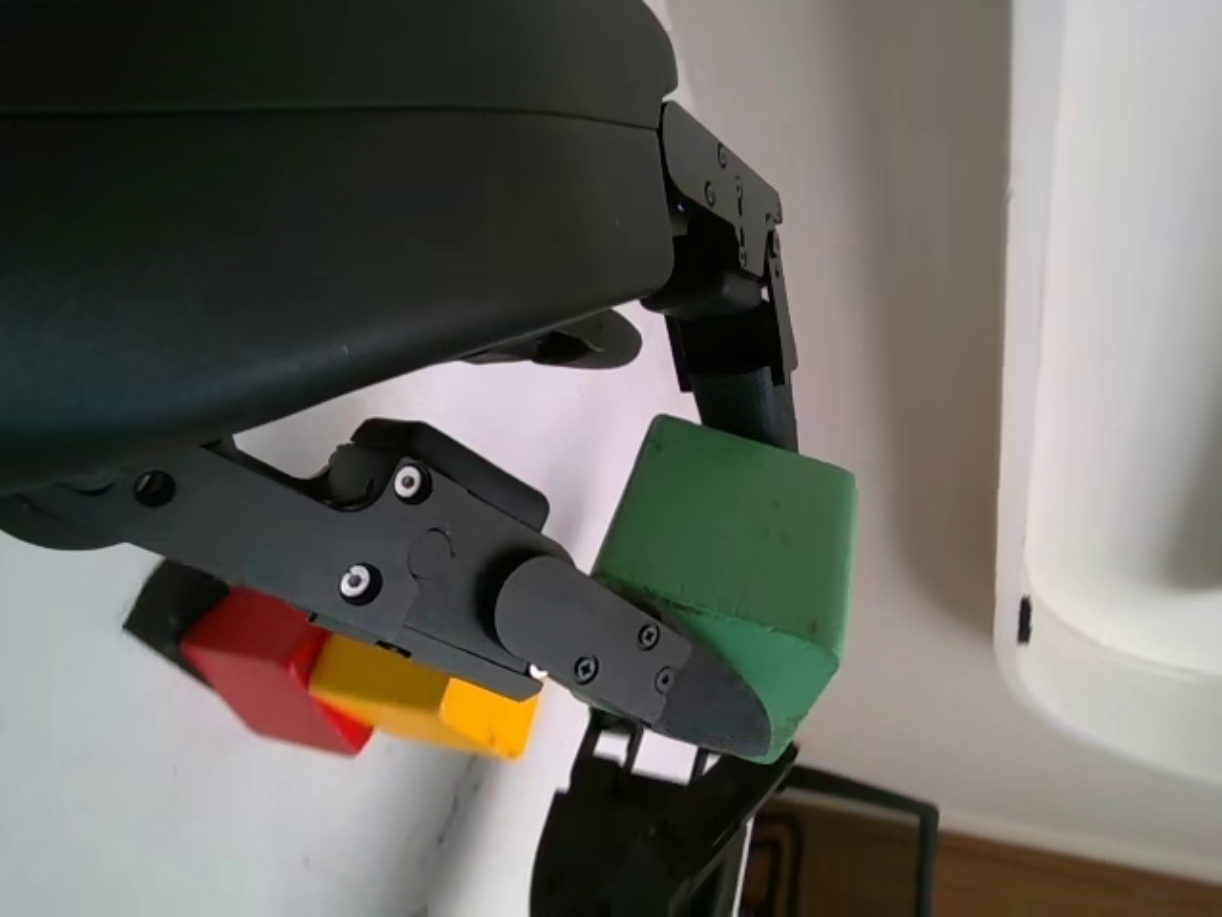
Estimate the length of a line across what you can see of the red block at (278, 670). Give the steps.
Real size ≈ 6.0 cm
Edges: (218, 606), (355, 752)
Apparent size = √((355 − 218)² + (752 − 606)²) = 200 px
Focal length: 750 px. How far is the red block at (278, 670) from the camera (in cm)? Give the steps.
Depth = focal length × real size ÷ apparent size = 750 × 6.0 ÷ 200 = 22.5 cm
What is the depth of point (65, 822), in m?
0.198
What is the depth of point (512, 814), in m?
0.393
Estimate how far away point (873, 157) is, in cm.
53.9
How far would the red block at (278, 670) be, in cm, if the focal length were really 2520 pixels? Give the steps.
Depth = focal length × real size ÷ apparent size = 2520 × 6.0 ÷ 200 = 75.6 cm
